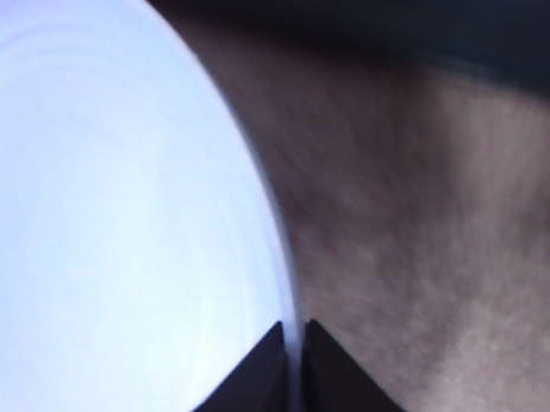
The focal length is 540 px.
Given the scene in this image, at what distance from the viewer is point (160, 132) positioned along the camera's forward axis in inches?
5.59

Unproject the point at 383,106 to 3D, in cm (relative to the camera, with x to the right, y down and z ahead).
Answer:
(3.3, -3.0, 16.1)

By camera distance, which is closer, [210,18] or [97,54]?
[97,54]

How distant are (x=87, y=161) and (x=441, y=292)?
0.109 meters

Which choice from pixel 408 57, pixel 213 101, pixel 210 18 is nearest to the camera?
pixel 213 101

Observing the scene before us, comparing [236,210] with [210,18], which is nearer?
[236,210]

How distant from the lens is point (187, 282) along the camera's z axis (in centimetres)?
14.5

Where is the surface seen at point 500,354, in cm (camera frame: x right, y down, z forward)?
(6.3, 4.2, 14.8)

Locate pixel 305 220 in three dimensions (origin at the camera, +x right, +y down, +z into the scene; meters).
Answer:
(0.010, 0.005, 0.174)

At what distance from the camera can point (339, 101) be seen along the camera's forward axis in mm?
167

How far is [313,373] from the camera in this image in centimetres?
9.5

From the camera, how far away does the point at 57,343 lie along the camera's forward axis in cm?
17.4

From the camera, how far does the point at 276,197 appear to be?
178 millimetres

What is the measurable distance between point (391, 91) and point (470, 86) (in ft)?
0.075

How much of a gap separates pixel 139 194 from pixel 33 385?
8.2cm

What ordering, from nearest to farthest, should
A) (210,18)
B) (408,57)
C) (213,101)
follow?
1. (213,101)
2. (408,57)
3. (210,18)

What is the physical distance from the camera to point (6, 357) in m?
0.188

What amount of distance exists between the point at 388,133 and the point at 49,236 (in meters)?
0.110

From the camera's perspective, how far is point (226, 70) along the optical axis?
0.186 meters

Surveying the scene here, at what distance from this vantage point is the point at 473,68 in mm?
144

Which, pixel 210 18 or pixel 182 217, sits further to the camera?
pixel 210 18

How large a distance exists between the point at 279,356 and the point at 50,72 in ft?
0.348

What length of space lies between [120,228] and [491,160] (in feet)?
0.348
